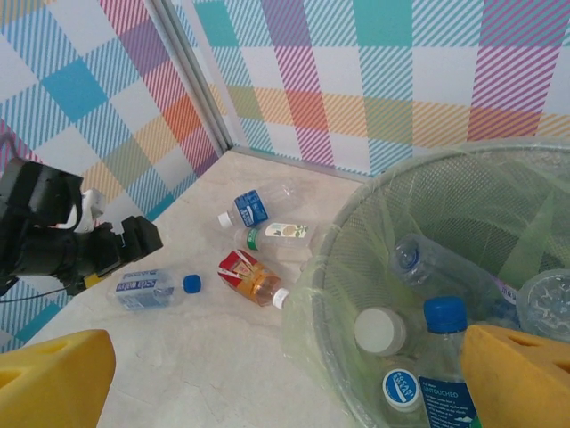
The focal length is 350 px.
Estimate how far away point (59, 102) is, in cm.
63.7
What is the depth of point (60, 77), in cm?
62.6
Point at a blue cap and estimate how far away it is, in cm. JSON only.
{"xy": [446, 312], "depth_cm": 27.0}
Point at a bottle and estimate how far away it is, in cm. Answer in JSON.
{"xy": [276, 198], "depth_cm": 70.6}
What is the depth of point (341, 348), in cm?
20.8
